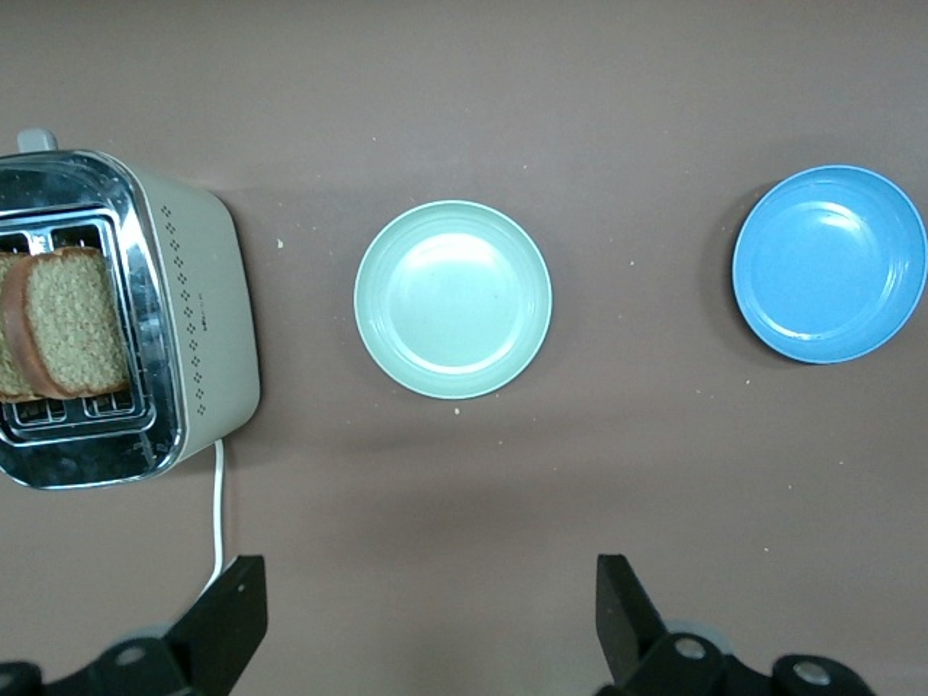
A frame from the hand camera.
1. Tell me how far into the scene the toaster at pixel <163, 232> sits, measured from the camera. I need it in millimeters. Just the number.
425
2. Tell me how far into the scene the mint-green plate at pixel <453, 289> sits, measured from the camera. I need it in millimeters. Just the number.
581
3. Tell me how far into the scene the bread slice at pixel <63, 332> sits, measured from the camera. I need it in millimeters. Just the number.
384
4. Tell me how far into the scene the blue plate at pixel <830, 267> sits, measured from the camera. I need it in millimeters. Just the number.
578
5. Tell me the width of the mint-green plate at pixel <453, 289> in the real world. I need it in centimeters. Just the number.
19.9
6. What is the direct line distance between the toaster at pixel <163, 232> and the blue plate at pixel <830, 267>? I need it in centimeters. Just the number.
62.6
